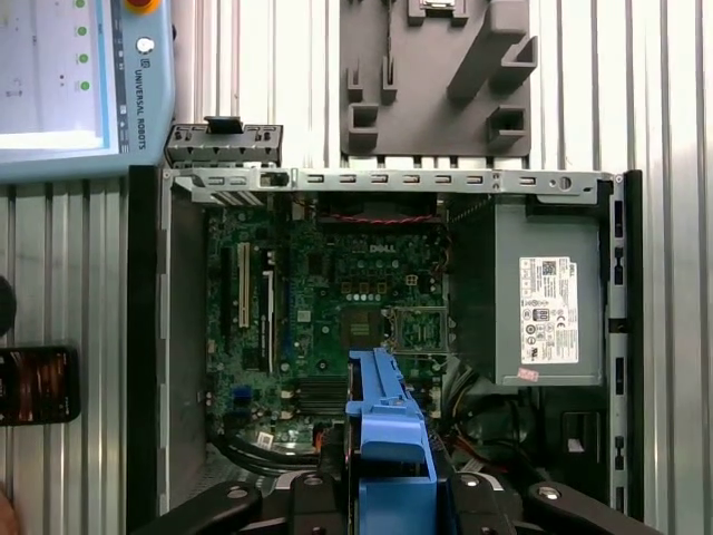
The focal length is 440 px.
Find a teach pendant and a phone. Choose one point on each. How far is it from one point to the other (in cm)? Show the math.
Teach pendant: pixel (66, 90), depth: about 44.1 cm
Phone: pixel (35, 385), depth: about 45.2 cm
Difference in the image plane: about 30.3 cm
Depth difference = 45.2 - 44.1 = 1.1 cm
Straight-line distance = sqrt(difference in the image plane^2 + depth difference^2) = sqrt(30.3^2 + 1.1^2) = 30.3 cm
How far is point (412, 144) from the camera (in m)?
0.47
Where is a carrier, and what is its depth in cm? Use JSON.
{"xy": [388, 430], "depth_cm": 11.9}
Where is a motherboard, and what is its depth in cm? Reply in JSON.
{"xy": [334, 301], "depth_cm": 45.6}
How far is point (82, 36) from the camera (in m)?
0.44
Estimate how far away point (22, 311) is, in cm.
46.5
